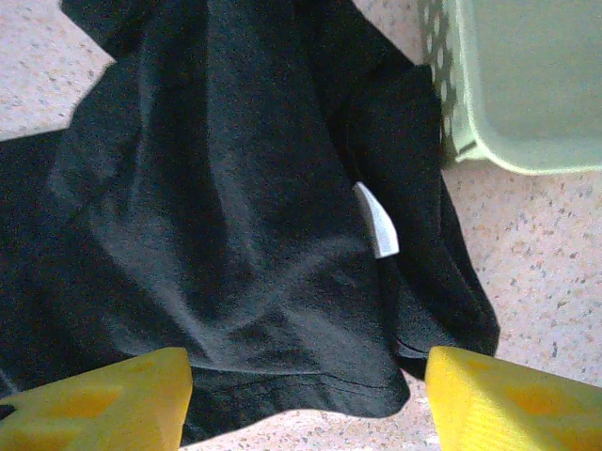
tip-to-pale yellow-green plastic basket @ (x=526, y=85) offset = 114 mm to the right, then 56 mm up, then 134 mm forward.
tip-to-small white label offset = 27 mm to the right, then 11 mm up, then 63 mm forward.
